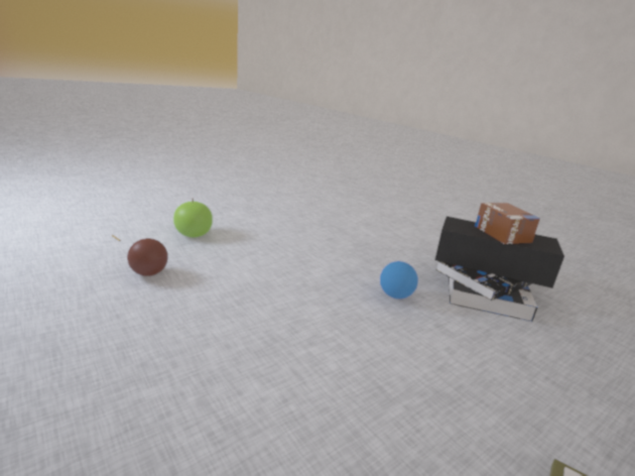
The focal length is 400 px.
- If I'm looking through this camera, how far away is the box near x=507, y=222, in cm?
= 68.7
- How far from the ball near x=147, y=257 is the box near x=507, y=222, in cm?
= 61.3
- Distance of the ball near x=147, y=257 from the lens, in cm?
= 66.9
- Point x=47, y=445 or point x=481, y=196, which one's closer?
= point x=47, y=445
- Need depth of point x=516, y=243 from the camera. [cm]
= 70.4
